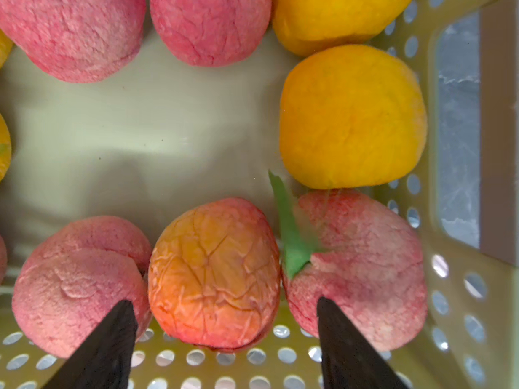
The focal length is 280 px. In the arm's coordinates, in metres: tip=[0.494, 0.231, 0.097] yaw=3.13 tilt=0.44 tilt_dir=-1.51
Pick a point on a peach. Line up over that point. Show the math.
Peach: at (215, 276)
Going straight down, the gripper lands at: (228, 285)
Offset right in the image ≈ -0.006 m
Offset up in the image ≈ 0.003 m
Image right, in the arm's axes = (cos(yaw), sin(yaw)) = (cos(3.13), sin(3.13)) = (-1.000, 0.012)
Image up, in the arm's axes = (-sin(yaw), cos(yaw)) = (-0.012, -1.000)
Move = offset right * image right + offset up * image up = -0.006 * (-1.000, 0.012) + 0.003 * (-0.012, -1.000) = (0.006, -0.003) m
New position = tip + move = (0.494, 0.231) + (0.006, -0.003) = (0.500, 0.228) m
Length of the move = sqrt(0.006^2 + (-0.003)^2) = 0.007 m
Lined up before moving (within 0.02 m)? 0.007 < 0.02, so yes
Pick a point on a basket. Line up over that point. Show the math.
Basket: at (156, 141)
Going straight down, the gripper lands at: (228, 285)
Offset right in the image ≈ -0.045 m
Offset up in the image ≈ 0.055 m
Image right, in the arm's axes = (cos(yaw), sin(yaw)) = (cos(3.13), sin(3.13)) = (-1.000, 0.012)
Image up, in the arm's axes = (-sin(yaw), cos(yaw)) = (-0.012, -1.000)
Move = offset right * image right + offset up * image up = -0.045 * (-1.000, 0.012) + 0.055 * (-0.012, -1.000) = (0.044, -0.056) m
New position = tip + move = (0.494, 0.231) + (0.044, -0.056) = (0.538, 0.175) m
Length of the move = sqrt(0.044^2 + (-0.056)^2) = 0.071 m
Lined up before moving (within 0.02 m)? 0.071 >= 0.02, so no
